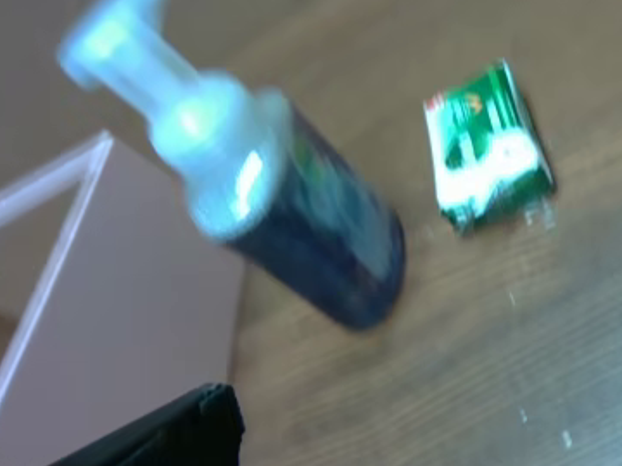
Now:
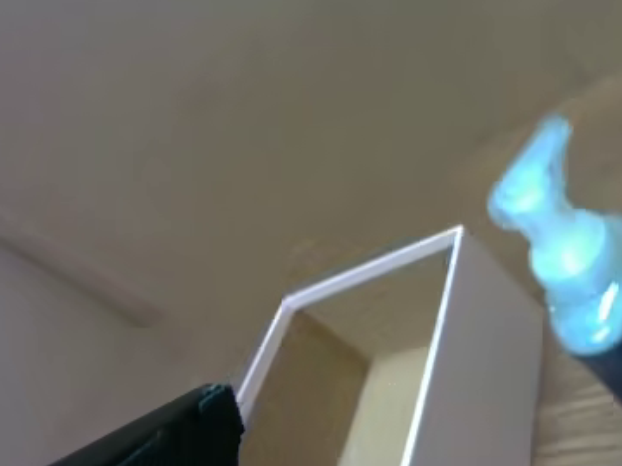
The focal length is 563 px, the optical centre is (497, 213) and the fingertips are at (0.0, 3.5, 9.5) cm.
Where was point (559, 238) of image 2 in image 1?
[178, 103]
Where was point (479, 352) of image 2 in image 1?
[136, 274]
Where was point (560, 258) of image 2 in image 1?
[181, 124]
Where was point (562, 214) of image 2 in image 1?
[179, 76]
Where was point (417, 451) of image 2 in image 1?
[20, 373]
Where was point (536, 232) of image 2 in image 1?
[141, 94]
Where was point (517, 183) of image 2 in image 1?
[95, 30]
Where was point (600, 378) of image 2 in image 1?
[268, 270]
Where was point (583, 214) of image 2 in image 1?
[211, 79]
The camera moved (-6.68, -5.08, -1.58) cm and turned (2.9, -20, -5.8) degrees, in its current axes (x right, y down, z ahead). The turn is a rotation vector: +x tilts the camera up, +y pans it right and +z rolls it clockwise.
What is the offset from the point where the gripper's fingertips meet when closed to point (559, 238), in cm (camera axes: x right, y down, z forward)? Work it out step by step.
Same point in image 1: (178, 103)
Lens distortion: small
Corrected for the turn = (178, 103) rotated by (-2.9, 20, 5.8) degrees = (413, 125)
Shift in x = 413 - 559 = -146 px
Pixels from centre = 413 - 497 = -84 px
Depth = (focal length * move right - pixels from centre * move ahead) / shift = (563 * (-6.68) - (-84) * (-1.58)) / (-146) = (-3760.84 - 132.72) / (-146) = -3893.56 / (-146) = 26.7 cm
Right of the camera = (x - centre x) * depth / focal length = (559 - 497) * 26.7 / 563 = 2.9 cm
Down from the camera = (y - centre y) * depth / focal length = (238 - 213) * 26.7 / 563 = 1.2 cm
From the fingertips = (right, down, depth) - fingertips = (2.9, 1.2, 26.7) - (0.0, 3.5, 9.5) = (2.9, -2.3, 17.2) cm
Between the fingers? no
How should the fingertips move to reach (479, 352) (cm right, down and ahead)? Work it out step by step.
Same point in image 1: (136, 274)
Lens distortion: small
Corrected for the turn = (136, 274) rotated by (-2.9, 20, 5.8) degrees = (364, 270)
Shift in x = 364 - 479 = -115 px
Pixels from centre = 364 - 497 = -133 px
Depth = (focal length * move right - pixels from centre * move ahead) / shift = (563 * (-6.68) - (-133) * (-1.58)) / (-115) = (-3760.84 - 210.14) / (-115) = -3970.98 / (-115) = 34.5 cm
Right of the camera = (x - centre x) * depth / focal length = (479 - 497) * 34.5 / 563 = -1.1 cm
Down from the camera = (y - centre y) * depth / focal length = (352 - 213) * 34.5 / 563 = 8.5 cm
From the fingertips = (right, down, depth) - fingertips = (-1.1, 8.5, 34.5) - (0.0, 3.5, 9.5) = (-1.1, 5.0, 25.0) cm
Between the fingers? no
